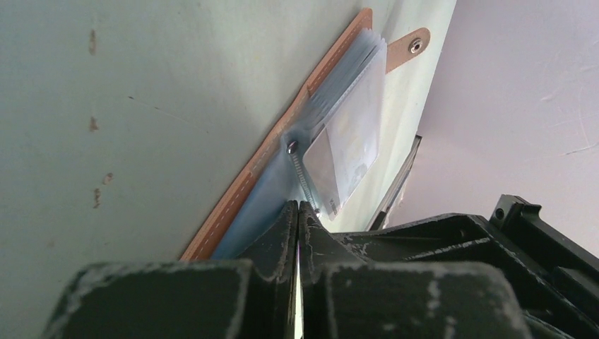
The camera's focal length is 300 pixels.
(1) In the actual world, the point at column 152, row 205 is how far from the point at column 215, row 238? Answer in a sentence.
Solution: They're about 33mm apart.
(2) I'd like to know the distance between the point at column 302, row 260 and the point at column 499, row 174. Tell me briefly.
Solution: About 615mm apart.
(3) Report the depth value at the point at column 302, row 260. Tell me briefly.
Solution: Looks like 79mm.
